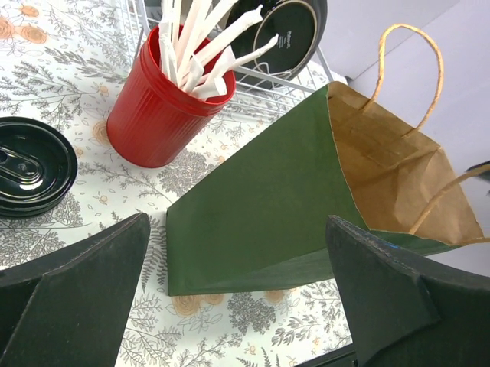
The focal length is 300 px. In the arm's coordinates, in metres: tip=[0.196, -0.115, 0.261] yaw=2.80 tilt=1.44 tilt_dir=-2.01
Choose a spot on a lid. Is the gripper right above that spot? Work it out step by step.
Lid: at (38, 158)
Where the gripper would land: (99, 295)
Error right in the image ≈ -0.097 m
Error up in the image ≈ 0.112 m
Image right, in the arm's axes = (cos(yaw), sin(yaw)) = (cos(2.80), sin(2.80)) = (-0.942, 0.335)
Image up, in the arm's axes = (-sin(yaw), cos(yaw)) = (-0.335, -0.942)
Move = error right × image right + error up × image up = -0.097 × (-0.942, 0.335) + 0.112 × (-0.335, -0.942) = (0.054, -0.138) m
Target = tip + move = (0.196, -0.115) + (0.054, -0.138) = (0.250, -0.253) m
Distance to move = √(0.054² + (-0.138)²) = 0.148 m
Lined up (within 0.02 m)? 0.148 ≥ 0.02, so no
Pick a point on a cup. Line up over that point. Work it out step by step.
Cup: at (154, 120)
Where the gripper would land: (99, 295)
Error right in the image ≈ -0.009 m, ignoring height (the point only appears right of the landing spot because of the viewpoint)
Error up in the image ≈ 0.169 m
Image right, in the arm's axes = (cos(yaw), sin(yaw)) = (cos(2.80), sin(2.80)) = (-0.942, 0.335)
Image up, in the arm's axes = (-sin(yaw), cos(yaw)) = (-0.335, -0.942)
Move = error right × image right + error up × image up = -0.009 × (-0.942, 0.335) + 0.169 × (-0.335, -0.942) = (-0.048, -0.162) m
Target = tip + move = (0.196, -0.115) + (-0.048, -0.162) = (0.148, -0.277) m
Distance to move = √((-0.048)² + (-0.162)²) = 0.169 m
Already lined up (within 0.02 m)? 0.169 ≥ 0.02, so no
